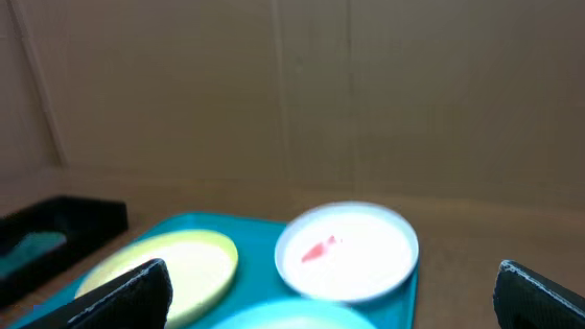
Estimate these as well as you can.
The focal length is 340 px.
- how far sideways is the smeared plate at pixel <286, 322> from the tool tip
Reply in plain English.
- 4.7 cm left or so.
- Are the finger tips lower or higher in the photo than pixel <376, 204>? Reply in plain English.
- In the photo, the finger tips appear lower than pixel <376, 204>.
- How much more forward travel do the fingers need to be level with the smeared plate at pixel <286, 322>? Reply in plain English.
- The smeared plate at pixel <286, 322>: 17.3 cm.
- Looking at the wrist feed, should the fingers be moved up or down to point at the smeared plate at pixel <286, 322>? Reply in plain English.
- Go down.
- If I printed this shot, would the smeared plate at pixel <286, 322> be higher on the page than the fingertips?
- No.
